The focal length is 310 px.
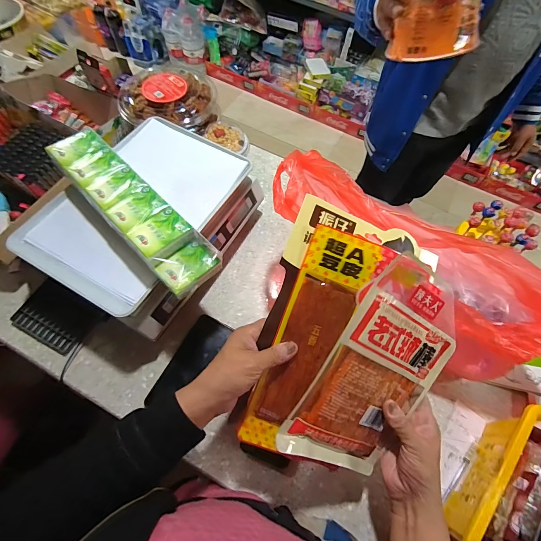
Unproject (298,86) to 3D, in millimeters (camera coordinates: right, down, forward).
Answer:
(195, -1277, 2104)

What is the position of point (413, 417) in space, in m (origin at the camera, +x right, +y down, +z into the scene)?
(0.177, 0.181, 0.379)

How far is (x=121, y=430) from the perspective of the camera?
1.095ft

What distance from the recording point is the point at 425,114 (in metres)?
0.88

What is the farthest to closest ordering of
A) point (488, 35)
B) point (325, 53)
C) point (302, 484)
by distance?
point (325, 53), point (488, 35), point (302, 484)

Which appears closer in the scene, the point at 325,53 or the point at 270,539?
the point at 270,539

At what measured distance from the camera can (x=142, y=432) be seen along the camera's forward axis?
34.0cm

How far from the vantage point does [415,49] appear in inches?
17.52

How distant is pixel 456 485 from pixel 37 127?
0.96 metres

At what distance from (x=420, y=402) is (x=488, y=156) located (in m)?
2.22

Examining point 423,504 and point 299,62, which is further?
point 299,62

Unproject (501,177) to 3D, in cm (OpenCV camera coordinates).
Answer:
(153.2, -61.6, 197.2)

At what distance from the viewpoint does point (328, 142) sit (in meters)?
2.13

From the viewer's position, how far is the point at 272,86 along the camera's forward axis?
7.214 feet

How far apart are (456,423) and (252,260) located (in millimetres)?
441

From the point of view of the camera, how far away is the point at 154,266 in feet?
1.35

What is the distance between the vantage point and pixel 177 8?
2179 millimetres

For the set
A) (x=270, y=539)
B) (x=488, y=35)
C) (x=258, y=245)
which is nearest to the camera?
(x=270, y=539)

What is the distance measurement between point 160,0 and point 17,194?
2317mm

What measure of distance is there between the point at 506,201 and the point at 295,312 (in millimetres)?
2193

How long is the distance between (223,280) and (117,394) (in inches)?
9.74

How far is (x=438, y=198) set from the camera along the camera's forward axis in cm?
199.7
